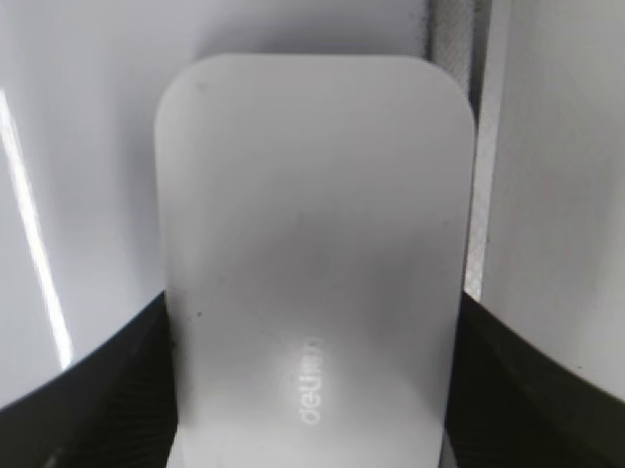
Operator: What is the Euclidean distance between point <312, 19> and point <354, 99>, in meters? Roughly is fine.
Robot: Approximately 0.04 m.
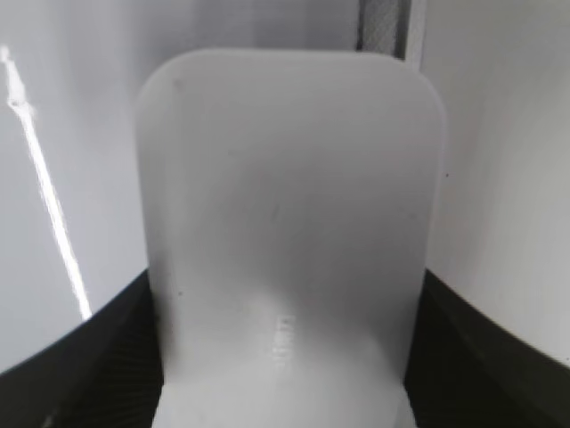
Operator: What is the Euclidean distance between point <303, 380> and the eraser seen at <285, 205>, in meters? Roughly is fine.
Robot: Approximately 0.05 m.
